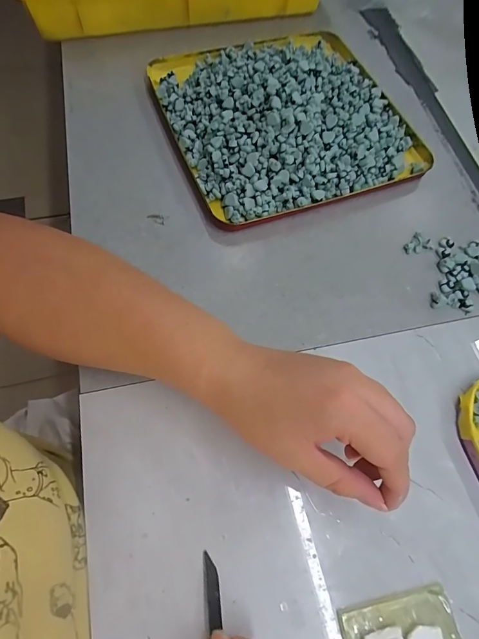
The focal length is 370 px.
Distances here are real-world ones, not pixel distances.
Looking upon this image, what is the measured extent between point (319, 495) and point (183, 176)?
0.30 m

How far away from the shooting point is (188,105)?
37.1cm

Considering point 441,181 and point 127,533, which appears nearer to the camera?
point 127,533

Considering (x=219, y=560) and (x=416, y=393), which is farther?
(x=416, y=393)

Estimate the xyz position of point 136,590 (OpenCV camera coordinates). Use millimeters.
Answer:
(-62, 165, 223)

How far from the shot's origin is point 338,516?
0.25 metres

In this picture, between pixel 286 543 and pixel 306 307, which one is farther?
pixel 306 307

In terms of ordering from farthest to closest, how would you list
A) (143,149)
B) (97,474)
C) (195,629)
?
(143,149), (97,474), (195,629)

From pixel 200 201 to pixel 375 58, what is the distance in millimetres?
323

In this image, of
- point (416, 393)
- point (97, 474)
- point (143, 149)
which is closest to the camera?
point (97, 474)

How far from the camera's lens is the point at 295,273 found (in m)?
0.32

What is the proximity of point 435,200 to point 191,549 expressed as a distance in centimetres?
37.6

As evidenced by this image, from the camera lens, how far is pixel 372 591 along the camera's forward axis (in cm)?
23.1

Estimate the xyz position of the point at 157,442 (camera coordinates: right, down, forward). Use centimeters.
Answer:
(-5.9, 8.8, 26.2)

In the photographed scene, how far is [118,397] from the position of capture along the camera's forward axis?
0.27 meters

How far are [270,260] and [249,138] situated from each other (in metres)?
0.12

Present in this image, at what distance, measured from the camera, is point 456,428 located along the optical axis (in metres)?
0.28

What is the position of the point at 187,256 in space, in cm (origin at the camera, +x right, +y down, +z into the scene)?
(-4.5, -5.5, 31.7)

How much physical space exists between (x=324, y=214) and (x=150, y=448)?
258mm

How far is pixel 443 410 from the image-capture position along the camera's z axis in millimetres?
281

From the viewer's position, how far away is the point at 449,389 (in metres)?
0.29

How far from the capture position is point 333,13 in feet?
1.63

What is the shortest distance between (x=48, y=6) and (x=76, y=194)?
0.24 metres
